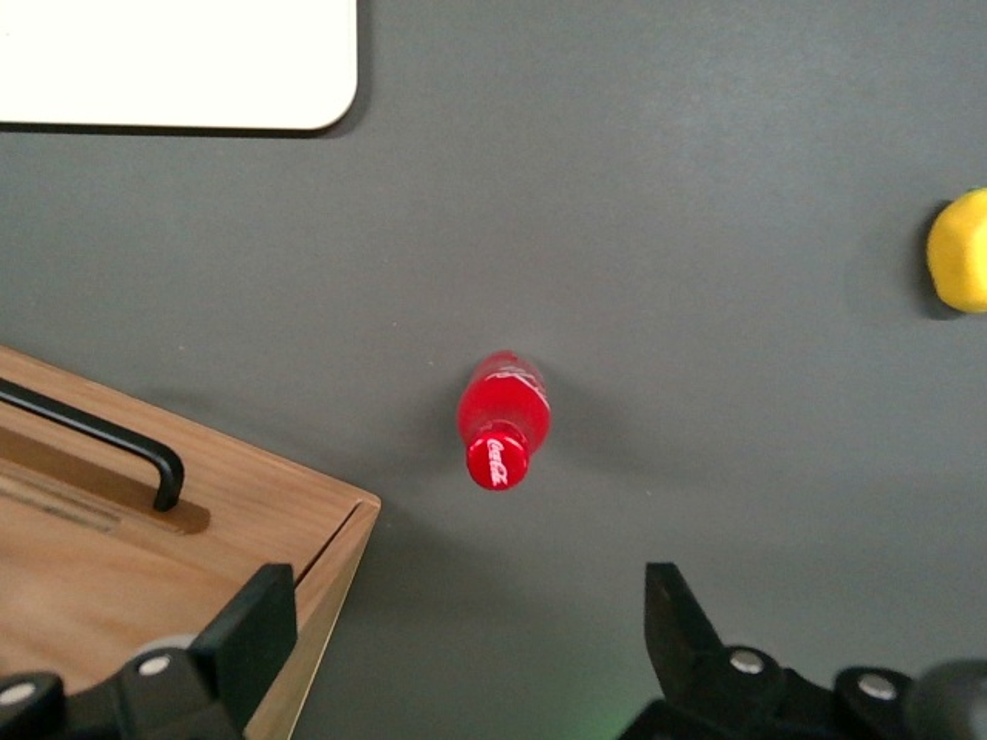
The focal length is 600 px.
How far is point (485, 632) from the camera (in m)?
0.47
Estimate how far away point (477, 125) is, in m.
0.41
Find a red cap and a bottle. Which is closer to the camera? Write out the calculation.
Red cap: pixel (498, 455), depth: about 25.6 cm
Bottle: pixel (505, 415), depth: about 29.0 cm
Comparison: 25.6 < 29.0
Closer to the camera: red cap
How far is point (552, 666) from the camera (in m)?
0.47
